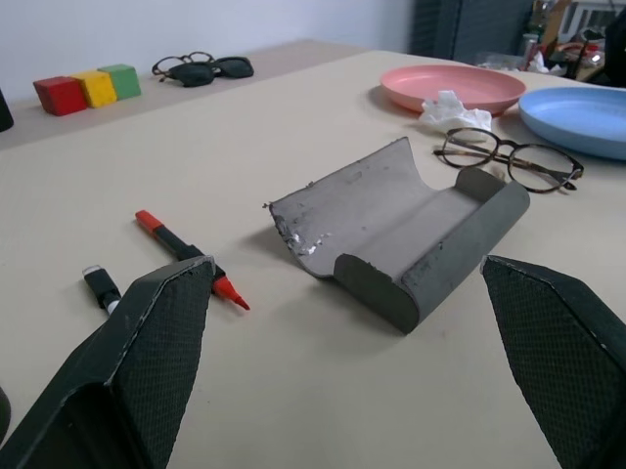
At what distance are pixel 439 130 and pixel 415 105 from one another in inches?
2.55

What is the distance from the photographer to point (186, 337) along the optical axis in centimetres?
8.2

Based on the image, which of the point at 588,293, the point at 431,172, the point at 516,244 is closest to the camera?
the point at 588,293

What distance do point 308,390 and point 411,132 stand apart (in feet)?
1.135

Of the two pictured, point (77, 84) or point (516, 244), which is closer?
point (516, 244)

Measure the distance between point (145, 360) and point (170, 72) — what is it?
66.2cm

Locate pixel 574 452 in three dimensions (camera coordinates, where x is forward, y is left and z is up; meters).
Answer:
(0.067, -0.046, -0.038)

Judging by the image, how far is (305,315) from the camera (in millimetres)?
208

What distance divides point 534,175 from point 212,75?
514 mm

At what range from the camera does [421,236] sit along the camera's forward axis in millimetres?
261

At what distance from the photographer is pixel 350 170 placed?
0.284 meters

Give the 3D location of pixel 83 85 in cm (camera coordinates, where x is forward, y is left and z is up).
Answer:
(52.3, 31.2, 21.0)

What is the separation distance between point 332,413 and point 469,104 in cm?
40.6

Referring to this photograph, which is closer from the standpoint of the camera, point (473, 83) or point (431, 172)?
point (431, 172)

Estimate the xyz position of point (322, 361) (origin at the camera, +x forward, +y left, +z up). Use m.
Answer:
(0.183, -0.005, -0.059)

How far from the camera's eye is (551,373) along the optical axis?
73 millimetres

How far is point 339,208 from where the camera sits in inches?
10.93

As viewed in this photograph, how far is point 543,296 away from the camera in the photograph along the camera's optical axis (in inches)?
2.97

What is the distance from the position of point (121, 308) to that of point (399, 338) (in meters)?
0.153

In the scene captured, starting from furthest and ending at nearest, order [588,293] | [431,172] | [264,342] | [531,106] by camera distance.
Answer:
[531,106] → [431,172] → [264,342] → [588,293]

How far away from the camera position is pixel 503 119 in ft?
1.528

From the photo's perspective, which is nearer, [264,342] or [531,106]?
[264,342]

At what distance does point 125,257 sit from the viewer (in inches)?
9.83
